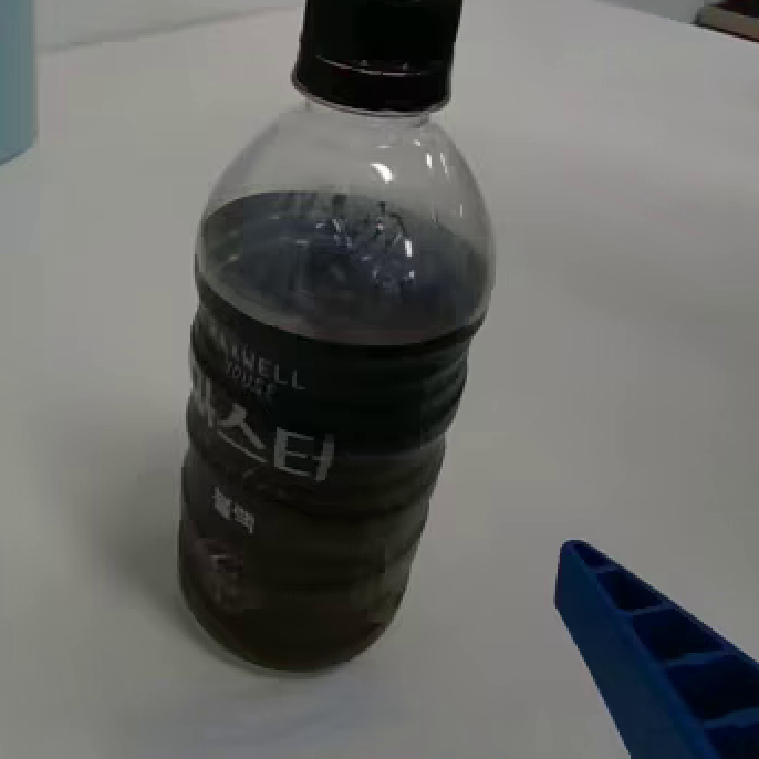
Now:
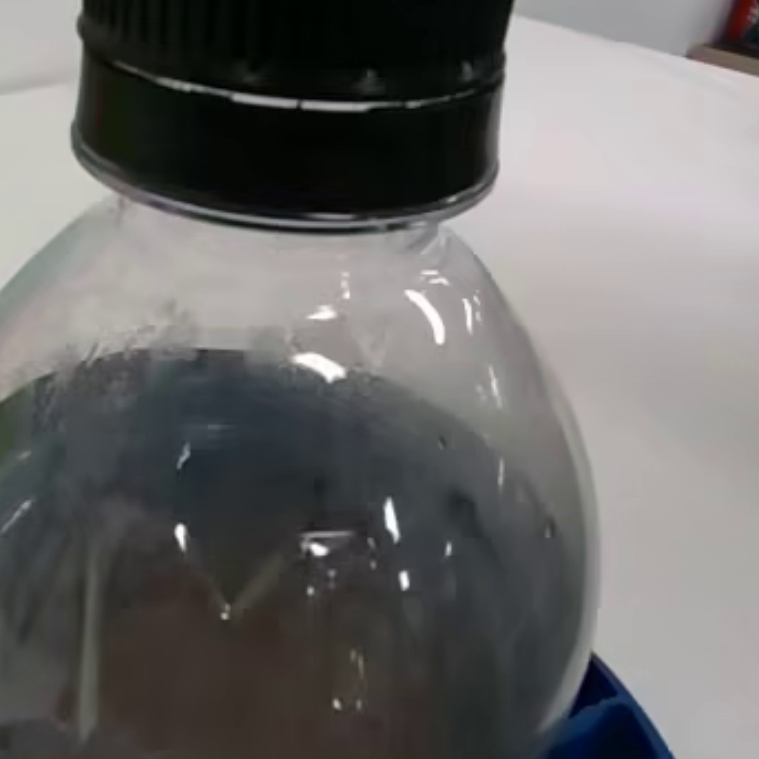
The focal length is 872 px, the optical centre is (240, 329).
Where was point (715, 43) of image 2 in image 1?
[726, 2]
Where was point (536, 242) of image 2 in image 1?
[524, 175]
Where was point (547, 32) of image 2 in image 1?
out of view
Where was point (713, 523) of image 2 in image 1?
[630, 369]
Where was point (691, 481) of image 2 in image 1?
[619, 343]
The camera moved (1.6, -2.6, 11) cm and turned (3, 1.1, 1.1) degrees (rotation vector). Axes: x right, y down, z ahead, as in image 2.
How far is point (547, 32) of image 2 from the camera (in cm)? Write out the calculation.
Same point in image 1: out of view, so can't triangulate
Depth by eye ≈ 84.2 cm
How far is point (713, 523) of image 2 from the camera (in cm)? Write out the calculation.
Same point in image 1: (630, 369)
Lens distortion: small
With the camera's turn undone = (630, 369) rotated by (-3, -1.1, -1.1) degrees = (613, 407)
Disparity in y = 407 - 523 = -116 px
Pixels from centre = 407 - 329 = 78 px
Depth = (focal length * move down - pixels from centre * move ahead) / disparity = (872 * (-2.6) - 78 * 11) / (-116) = (-2267.2 - 858) / (-116) = -3125.2 / (-116) = 26.9 cm
